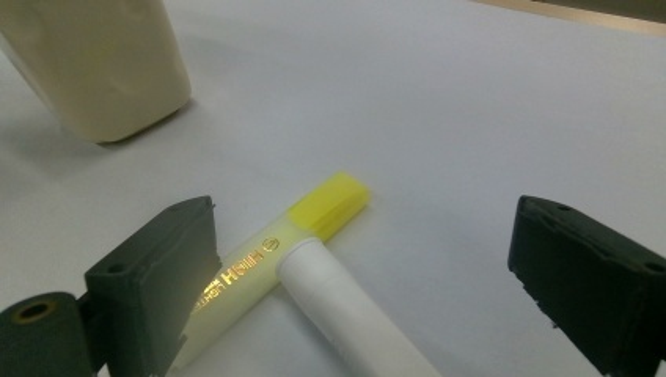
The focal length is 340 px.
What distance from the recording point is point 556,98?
24.8cm

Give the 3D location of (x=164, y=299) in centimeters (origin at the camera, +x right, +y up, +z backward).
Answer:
(-3.3, -2.2, -6.7)

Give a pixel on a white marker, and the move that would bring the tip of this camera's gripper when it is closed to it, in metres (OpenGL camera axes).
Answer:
(346, 313), offset (-0.004, -0.039, -0.011)

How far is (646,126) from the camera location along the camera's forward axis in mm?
223

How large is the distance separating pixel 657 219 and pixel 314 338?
182 mm

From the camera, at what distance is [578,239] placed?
0.226 ft

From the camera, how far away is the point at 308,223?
0.527ft

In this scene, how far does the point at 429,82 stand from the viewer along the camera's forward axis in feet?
0.873

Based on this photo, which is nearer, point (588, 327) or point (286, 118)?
point (588, 327)

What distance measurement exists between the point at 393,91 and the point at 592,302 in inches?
8.41

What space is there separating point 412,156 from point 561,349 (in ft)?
0.395

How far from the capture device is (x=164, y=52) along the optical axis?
0.696 ft

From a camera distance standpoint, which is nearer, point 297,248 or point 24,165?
point 297,248

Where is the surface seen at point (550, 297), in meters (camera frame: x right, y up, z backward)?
(0.050, -0.025, -0.078)

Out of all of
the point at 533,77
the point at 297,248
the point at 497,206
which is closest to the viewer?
the point at 297,248

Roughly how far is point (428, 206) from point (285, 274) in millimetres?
87

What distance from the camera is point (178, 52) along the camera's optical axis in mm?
226

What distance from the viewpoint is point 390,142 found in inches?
8.64
